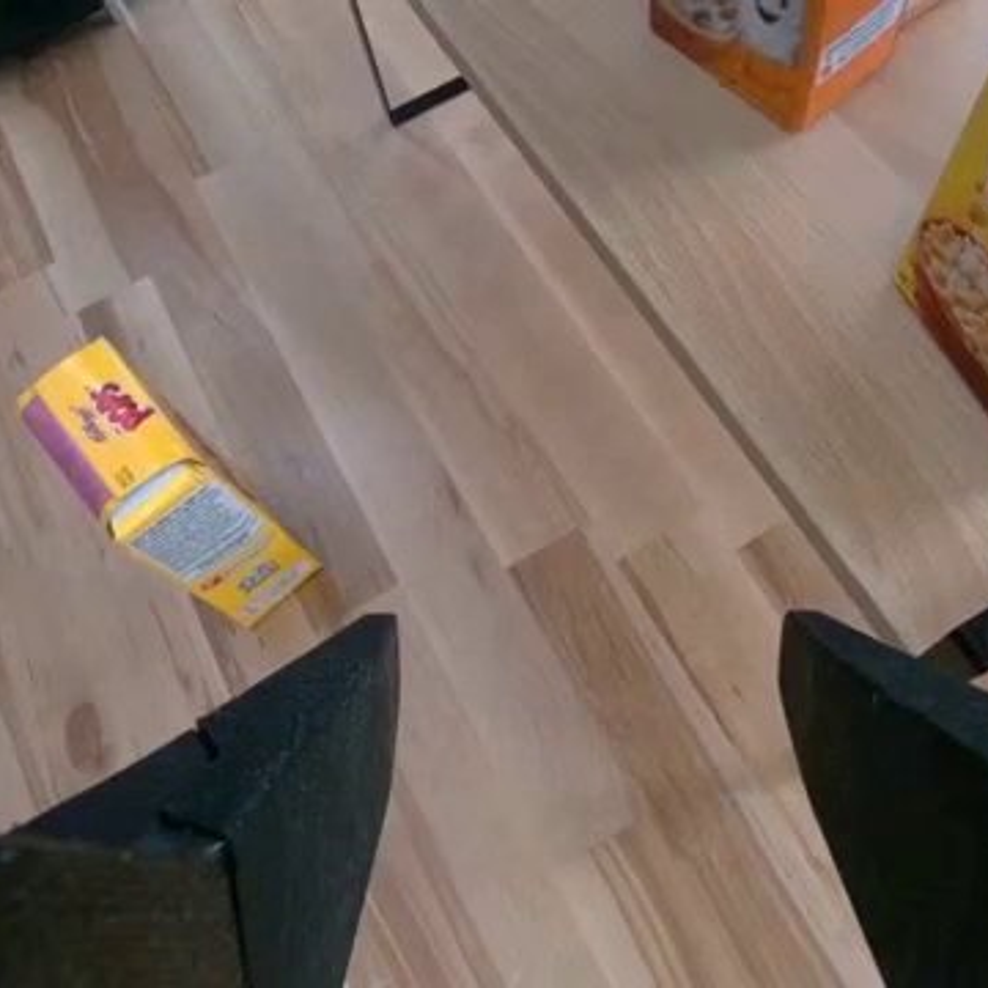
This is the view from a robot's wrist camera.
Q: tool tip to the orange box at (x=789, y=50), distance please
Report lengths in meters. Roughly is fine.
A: 0.23 m
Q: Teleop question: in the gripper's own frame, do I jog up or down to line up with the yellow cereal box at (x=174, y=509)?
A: down
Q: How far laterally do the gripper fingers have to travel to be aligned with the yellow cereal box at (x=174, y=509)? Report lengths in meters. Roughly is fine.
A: left: 0.13 m
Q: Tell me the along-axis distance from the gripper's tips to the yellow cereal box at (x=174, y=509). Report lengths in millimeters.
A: 182 mm
